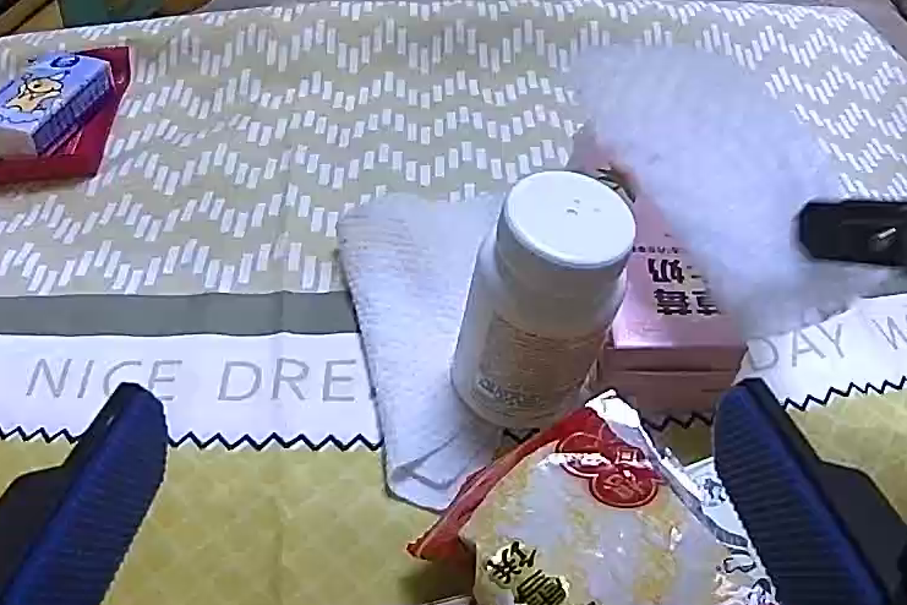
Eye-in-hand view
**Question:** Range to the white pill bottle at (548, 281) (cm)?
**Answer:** 20.2 cm

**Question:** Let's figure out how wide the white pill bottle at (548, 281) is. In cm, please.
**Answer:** 4.2 cm

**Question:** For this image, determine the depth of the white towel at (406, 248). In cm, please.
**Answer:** 30.1 cm

